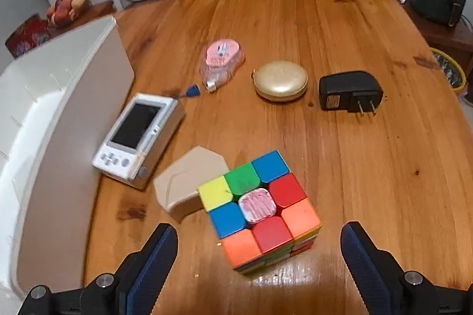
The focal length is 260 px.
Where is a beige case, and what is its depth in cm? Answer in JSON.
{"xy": [189, 185], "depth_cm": 18.9}
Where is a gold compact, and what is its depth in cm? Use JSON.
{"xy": [281, 81], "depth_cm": 24.8}
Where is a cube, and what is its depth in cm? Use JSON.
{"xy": [259, 210], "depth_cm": 14.3}
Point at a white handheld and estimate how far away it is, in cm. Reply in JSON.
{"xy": [139, 139], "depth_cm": 21.6}
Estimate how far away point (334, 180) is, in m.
0.21
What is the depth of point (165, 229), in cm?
10.0
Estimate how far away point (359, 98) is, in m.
0.23
